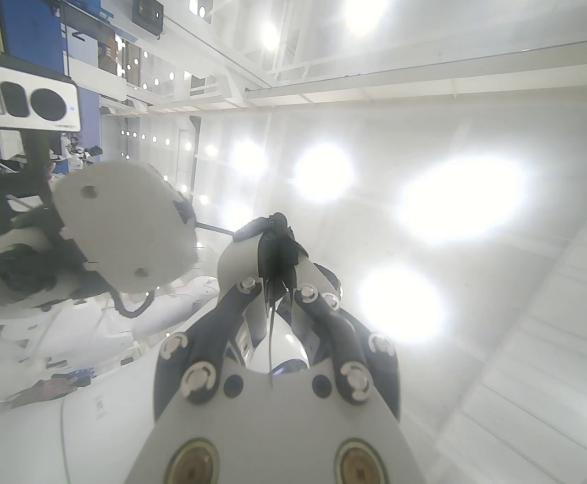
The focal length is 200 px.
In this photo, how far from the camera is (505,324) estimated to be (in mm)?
1707

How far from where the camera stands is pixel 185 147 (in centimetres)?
528.5

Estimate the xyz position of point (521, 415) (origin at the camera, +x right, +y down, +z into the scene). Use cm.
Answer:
(178.4, 130.6, 152.8)

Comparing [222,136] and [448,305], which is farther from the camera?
[222,136]

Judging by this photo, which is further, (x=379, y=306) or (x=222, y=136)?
(x=222, y=136)

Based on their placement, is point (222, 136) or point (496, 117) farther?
point (222, 136)

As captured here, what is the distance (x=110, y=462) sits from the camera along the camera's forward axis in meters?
0.248

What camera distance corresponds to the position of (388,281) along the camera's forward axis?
2237mm

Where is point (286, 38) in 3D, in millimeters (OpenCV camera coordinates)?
(66, -2926, 2974)

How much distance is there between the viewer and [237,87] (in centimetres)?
275.6

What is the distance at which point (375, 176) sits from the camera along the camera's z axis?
7.610ft

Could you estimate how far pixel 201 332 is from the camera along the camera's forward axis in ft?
0.260

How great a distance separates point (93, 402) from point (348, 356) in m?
0.404

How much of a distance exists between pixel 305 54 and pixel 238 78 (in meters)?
1.026

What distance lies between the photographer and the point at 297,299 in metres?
0.096

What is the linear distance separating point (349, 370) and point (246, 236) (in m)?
0.089

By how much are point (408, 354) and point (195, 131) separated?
581.6cm
